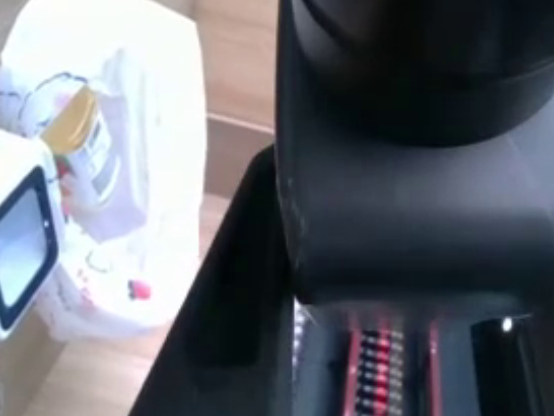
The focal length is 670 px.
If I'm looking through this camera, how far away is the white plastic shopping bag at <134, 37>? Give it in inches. About 20.4 inches.
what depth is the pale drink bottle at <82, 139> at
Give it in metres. About 0.538 metres.
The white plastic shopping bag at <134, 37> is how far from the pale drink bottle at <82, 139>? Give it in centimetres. About 9.0 centimetres.
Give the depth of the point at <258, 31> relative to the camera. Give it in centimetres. About 102.7 centimetres.
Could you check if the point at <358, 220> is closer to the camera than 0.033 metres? No.
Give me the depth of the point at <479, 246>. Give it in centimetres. About 7.8 centimetres.
